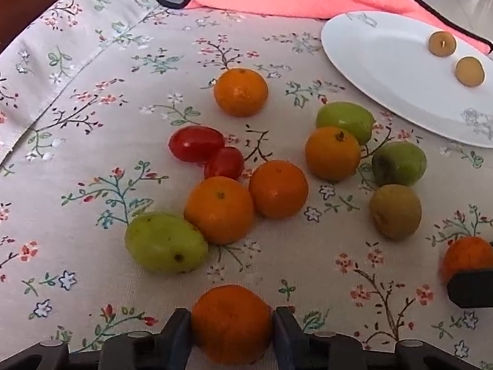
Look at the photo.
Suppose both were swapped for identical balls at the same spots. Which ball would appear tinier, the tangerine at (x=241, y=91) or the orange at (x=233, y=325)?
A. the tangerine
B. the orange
A.
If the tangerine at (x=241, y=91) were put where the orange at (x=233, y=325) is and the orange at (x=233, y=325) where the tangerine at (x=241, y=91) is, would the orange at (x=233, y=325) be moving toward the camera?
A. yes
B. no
B.
